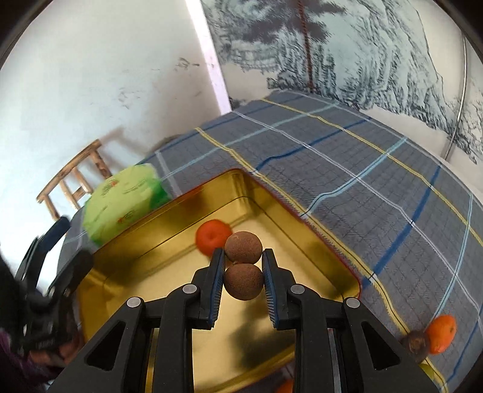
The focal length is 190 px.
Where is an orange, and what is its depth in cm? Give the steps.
Position in the image: (212, 235)
Endpoints: (201, 252), (221, 221)
Size in pixels = √((221 - 201)² + (252 - 221)²) = 37 px
Actual size ≈ 3.6 cm
Depth = focal length × actual size / size in pixels = 190 × 3.6 / 37 = 18.5 cm
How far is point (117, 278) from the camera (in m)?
0.19
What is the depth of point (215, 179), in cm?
19.7
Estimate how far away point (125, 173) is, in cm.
22.6
